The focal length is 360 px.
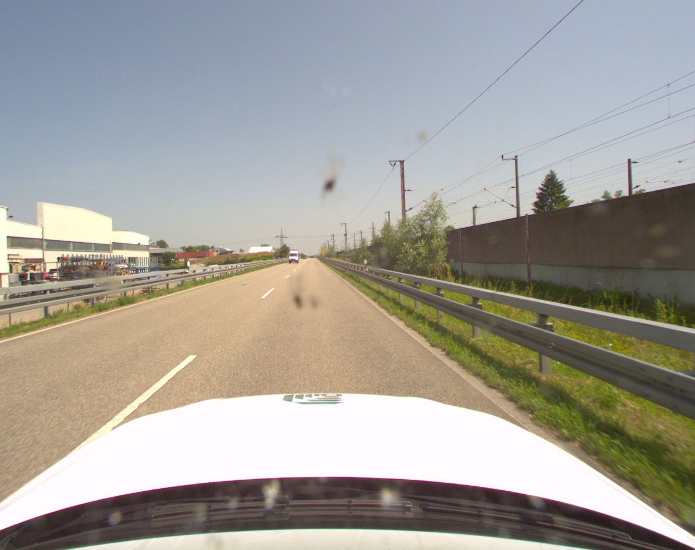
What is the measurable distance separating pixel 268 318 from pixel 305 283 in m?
11.1

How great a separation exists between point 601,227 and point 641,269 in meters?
2.04

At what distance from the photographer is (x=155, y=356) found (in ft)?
17.4

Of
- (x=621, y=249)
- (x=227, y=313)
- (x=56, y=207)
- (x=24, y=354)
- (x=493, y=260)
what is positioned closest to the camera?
(x=24, y=354)

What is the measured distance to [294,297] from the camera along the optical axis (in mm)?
13229

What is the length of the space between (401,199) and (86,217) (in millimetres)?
53734

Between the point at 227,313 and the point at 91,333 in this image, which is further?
the point at 227,313

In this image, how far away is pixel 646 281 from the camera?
38.9ft

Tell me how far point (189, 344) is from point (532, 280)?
14.3m

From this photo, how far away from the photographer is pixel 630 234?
12325mm

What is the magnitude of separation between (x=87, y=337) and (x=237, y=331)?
2.80 metres

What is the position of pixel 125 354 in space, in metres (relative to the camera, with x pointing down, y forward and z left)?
(1.21, 5.34, 3.45)

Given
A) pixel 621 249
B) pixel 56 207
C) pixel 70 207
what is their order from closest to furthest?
pixel 621 249
pixel 56 207
pixel 70 207

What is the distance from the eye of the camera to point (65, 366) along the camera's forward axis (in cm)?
476

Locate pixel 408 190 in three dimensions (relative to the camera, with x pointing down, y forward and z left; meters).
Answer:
(-8.94, 39.45, -6.31)

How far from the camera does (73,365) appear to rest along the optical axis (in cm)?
478

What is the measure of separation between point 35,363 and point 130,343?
4.60 feet

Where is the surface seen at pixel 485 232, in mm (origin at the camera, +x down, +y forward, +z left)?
(-2437, 21615, -7686)

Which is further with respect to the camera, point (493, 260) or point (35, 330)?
point (493, 260)

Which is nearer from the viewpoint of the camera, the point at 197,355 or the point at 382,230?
the point at 197,355

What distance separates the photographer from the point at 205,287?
1711cm

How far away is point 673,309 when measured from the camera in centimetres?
1050

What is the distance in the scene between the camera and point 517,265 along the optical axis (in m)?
18.5
